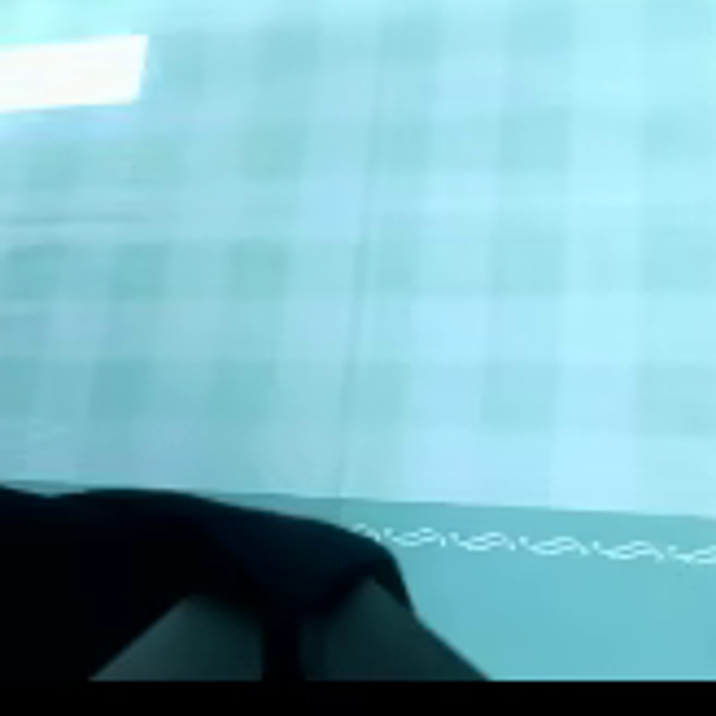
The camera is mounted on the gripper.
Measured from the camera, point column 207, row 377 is 60 cm away.
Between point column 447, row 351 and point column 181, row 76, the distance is 27 cm.
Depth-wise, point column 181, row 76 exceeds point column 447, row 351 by 10 cm.
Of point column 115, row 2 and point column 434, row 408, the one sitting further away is point column 115, row 2.
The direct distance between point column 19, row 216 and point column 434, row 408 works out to 32 cm.
